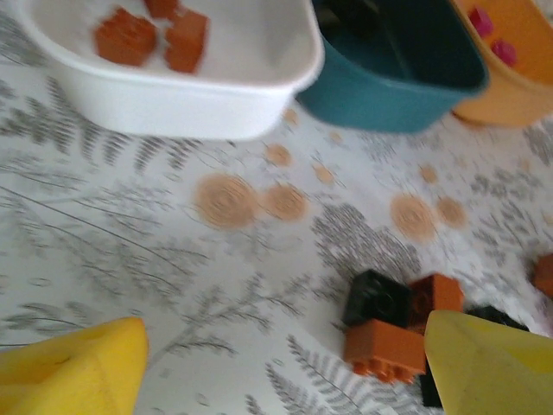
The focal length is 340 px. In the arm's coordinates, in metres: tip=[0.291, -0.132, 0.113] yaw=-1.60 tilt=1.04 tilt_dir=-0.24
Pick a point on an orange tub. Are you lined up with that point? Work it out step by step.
Orange tub: pixel (517, 98)
Going straight down, the gripper lands at: (223, 368)
Offset right in the image ≈ 0.245 m
Offset up in the image ≈ 0.225 m
Image right, in the arm's axes = (cos(yaw), sin(yaw)) = (cos(-1.60), sin(-1.60)) = (-0.029, -1.000)
Image up, in the arm's axes = (-sin(yaw), cos(yaw)) = (1.000, -0.029)
Move = offset right · image right + offset up · image up = 0.245 · (-0.029, -1.000) + 0.225 · (1.000, -0.029) = (0.218, -0.252) m
Target = tip + move = (0.291, -0.132) + (0.218, -0.252) = (0.509, -0.384) m
Length of the move = √(0.218² + (-0.252)²) = 0.333 m
Lined up (within 0.02 m)? 0.333 ≥ 0.02, so no
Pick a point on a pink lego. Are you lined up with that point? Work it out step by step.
Pink lego: pixel (502, 47)
Going straight down, the gripper lands at: (223, 368)
Offset right in the image ≈ 0.286 m
Offset up in the image ≈ 0.336 m
Image right, in the arm's axes = (cos(yaw), sin(yaw)) = (cos(-1.60), sin(-1.60)) = (-0.029, -1.000)
Image up, in the arm's axes = (-sin(yaw), cos(yaw)) = (1.000, -0.029)
Move = offset right · image right + offset up · image up = 0.286 · (-0.029, -1.000) + 0.336 · (1.000, -0.029) = (0.328, -0.296) m
Target = tip + move = (0.291, -0.132) + (0.328, -0.296) = (0.619, -0.428) m
Length of the move = √(0.328² + (-0.296)²) = 0.442 m
Lined up (within 0.02 m)? 0.442 ≥ 0.02, so no
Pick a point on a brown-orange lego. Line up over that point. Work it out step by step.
Brown-orange lego: pixel (125, 36)
Going straight down, the gripper lands at: (223, 368)
Offset right in the image ≈ -0.088 m
Offset up in the image ≈ 0.197 m
Image right, in the arm's axes = (cos(yaw), sin(yaw)) = (cos(-1.60), sin(-1.60)) = (-0.029, -1.000)
Image up, in the arm's axes = (-sin(yaw), cos(yaw)) = (1.000, -0.029)
Move = offset right · image right + offset up · image up = -0.088 · (-0.029, -1.000) + 0.197 · (1.000, -0.029) = (0.200, 0.082) m
Target = tip + move = (0.291, -0.132) + (0.200, 0.082) = (0.491, -0.050) m
Length of the move = √(0.200² + 0.082²) = 0.216 m
Lined up already (within 0.02 m)? 0.216 ≥ 0.02, so no
